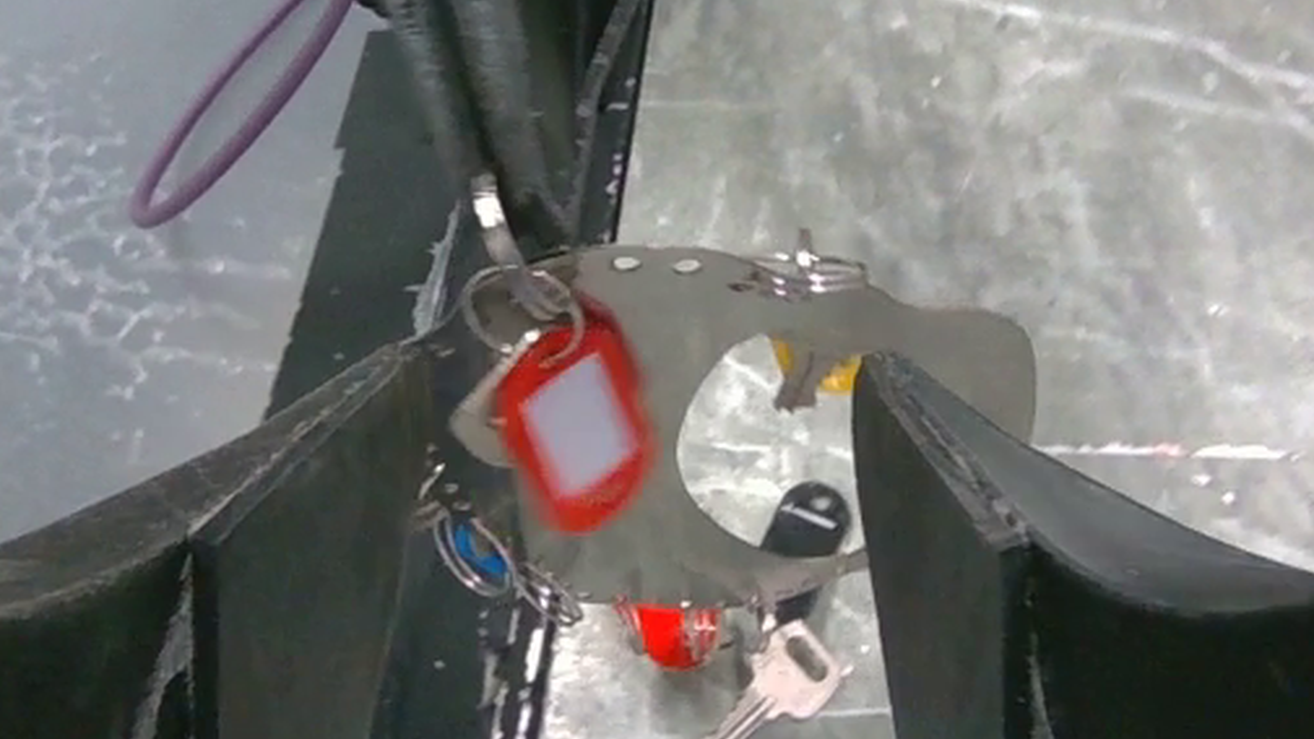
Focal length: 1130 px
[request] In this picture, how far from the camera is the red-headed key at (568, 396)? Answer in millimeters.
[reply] Looks like 162 mm.
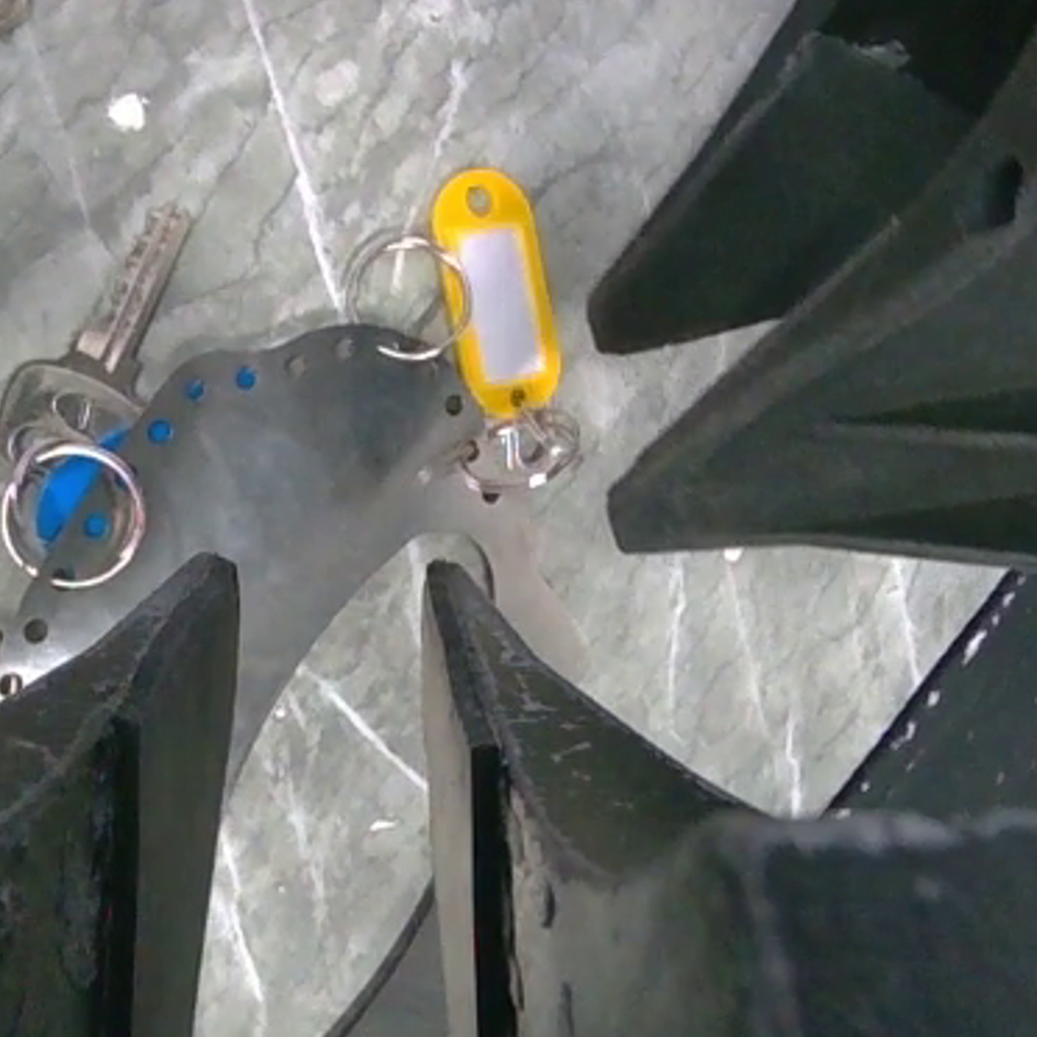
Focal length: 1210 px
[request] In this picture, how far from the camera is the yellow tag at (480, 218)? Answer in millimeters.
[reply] Looks like 237 mm.
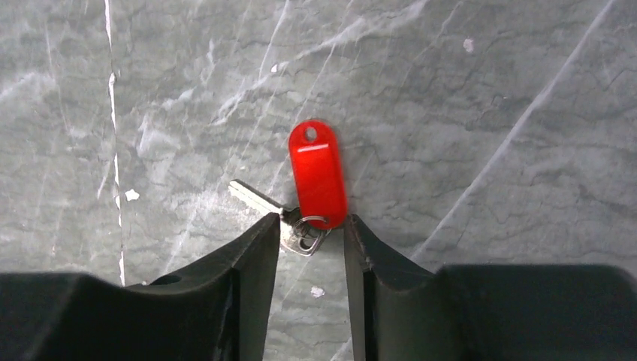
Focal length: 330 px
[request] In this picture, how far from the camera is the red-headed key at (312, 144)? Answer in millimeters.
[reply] Looks like 140 mm.
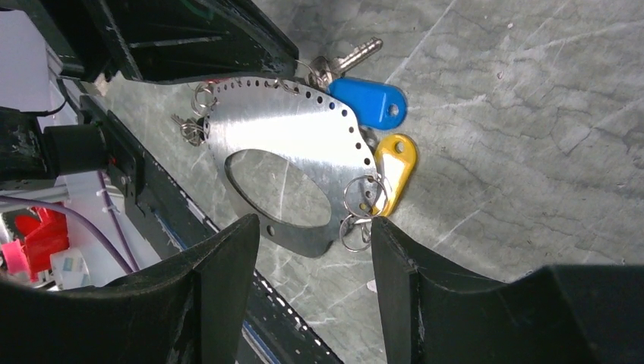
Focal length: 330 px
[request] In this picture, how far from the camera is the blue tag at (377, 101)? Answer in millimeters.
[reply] Looks like 165 mm.
